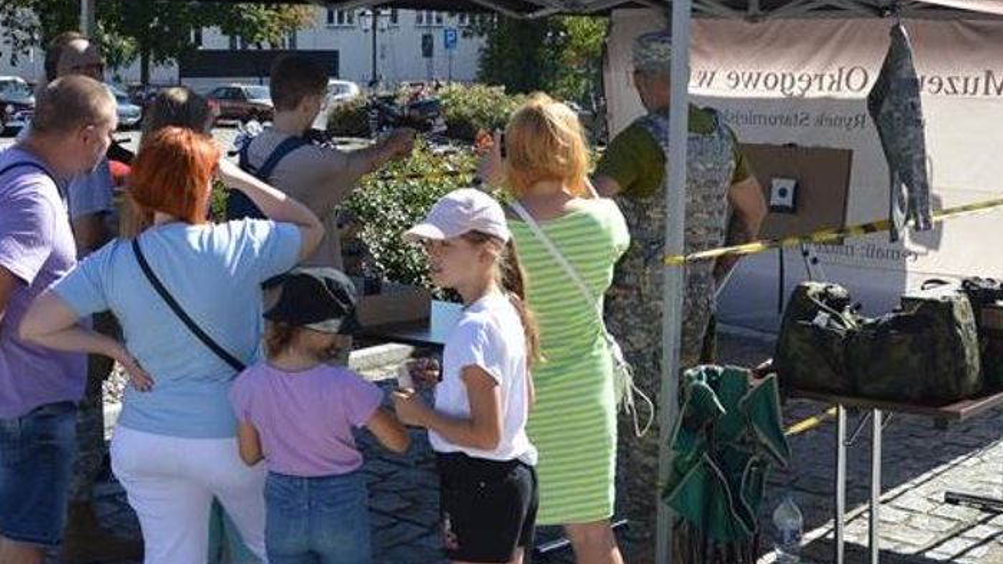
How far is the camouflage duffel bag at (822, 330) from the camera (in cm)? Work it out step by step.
Edges: (816, 281), (816, 393)
Actual size ≈ 37.2 cm
Apparent size = 393 - 281 = 112 px
Focal length ≈ 1510 px
Distance from the camera = focal length · actual size / apparent size = 1510 · 37.2 / 112 = 501.5 cm
